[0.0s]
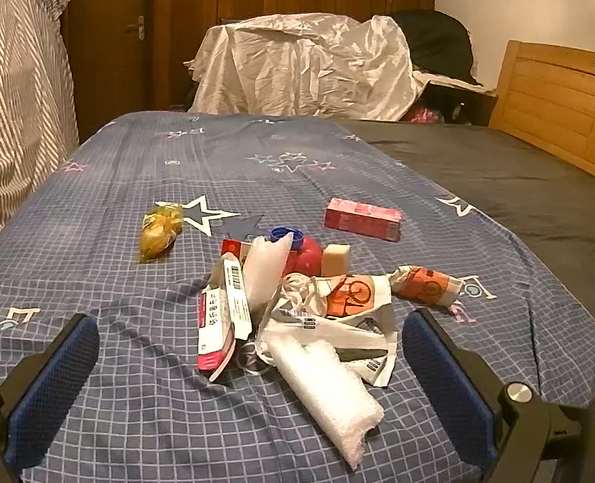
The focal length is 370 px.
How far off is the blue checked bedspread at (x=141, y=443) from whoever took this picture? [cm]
Roughly 23.2 centimetres from the viewpoint.
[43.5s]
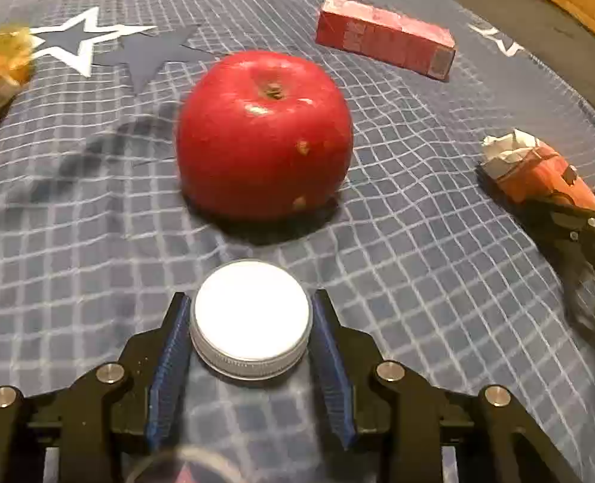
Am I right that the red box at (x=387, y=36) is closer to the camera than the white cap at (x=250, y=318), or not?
No.
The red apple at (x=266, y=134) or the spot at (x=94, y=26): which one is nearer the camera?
Pretty sure it's the red apple at (x=266, y=134).
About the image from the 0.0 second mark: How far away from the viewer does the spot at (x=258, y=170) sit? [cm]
81.1 centimetres, roughly.
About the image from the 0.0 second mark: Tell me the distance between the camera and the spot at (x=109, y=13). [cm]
It's about 196.5 centimetres away.
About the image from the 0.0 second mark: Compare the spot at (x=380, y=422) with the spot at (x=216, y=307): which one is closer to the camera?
The spot at (x=380, y=422), by the look of it.
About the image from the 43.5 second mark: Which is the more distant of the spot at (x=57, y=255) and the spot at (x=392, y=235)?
It's the spot at (x=392, y=235).
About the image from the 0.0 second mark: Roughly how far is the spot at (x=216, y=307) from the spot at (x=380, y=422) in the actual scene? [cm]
19.3 centimetres
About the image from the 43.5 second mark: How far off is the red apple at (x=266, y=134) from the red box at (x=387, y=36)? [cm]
Around 22.1 centimetres, point to point.
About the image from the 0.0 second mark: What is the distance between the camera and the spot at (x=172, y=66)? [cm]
Its depth is about 188.5 centimetres.
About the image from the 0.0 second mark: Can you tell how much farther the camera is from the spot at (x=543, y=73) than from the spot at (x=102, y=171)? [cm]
I'd say 63.2 centimetres.
